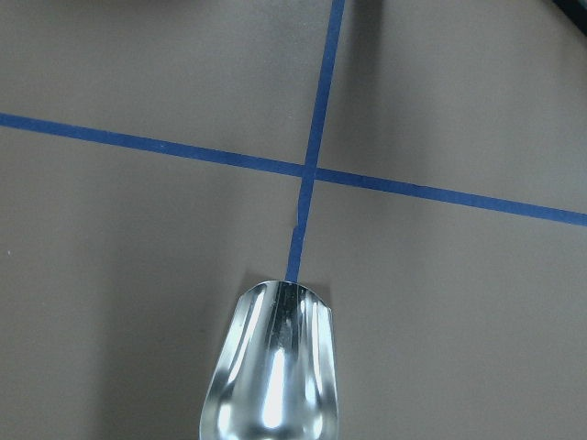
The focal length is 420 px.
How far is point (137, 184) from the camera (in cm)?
33.5
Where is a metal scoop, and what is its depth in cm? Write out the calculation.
Location: (271, 391)
Endpoints: (218, 360), (334, 360)
Size in pixels = 334 - 218 = 116 px
Physical size: about 8.7 cm
Depth = focal length * physical size / size in pixels = 420 * 8.7 / 116 = 31.5 cm
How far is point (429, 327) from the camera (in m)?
0.344
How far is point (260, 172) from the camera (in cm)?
34.0
